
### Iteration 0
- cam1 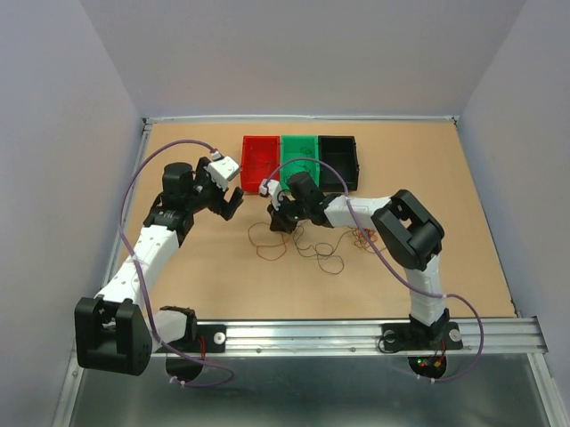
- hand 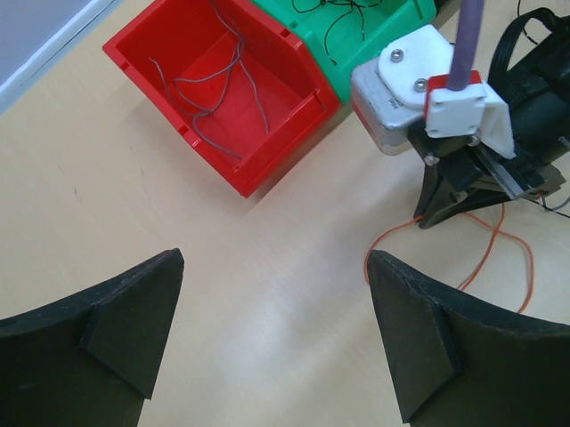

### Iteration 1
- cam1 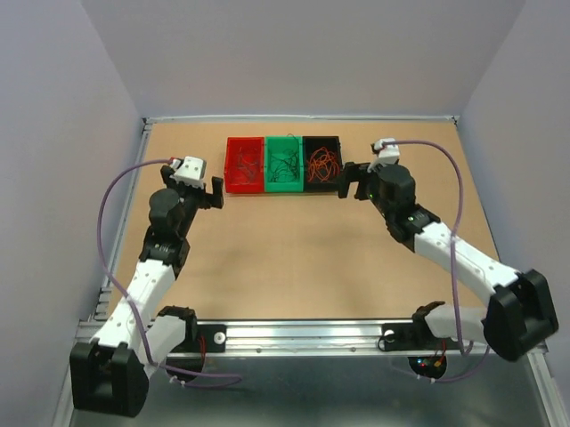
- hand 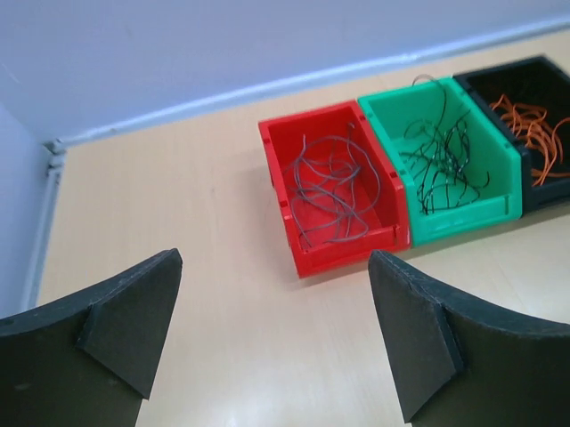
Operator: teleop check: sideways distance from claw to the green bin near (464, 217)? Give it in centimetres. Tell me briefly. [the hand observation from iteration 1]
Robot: Should be 18.7 cm to the right.
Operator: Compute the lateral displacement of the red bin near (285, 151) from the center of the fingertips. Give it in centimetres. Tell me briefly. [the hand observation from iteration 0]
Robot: About 0.5 cm to the right.
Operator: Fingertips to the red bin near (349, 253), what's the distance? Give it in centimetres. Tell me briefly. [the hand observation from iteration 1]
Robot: About 21.5 cm straight-line.
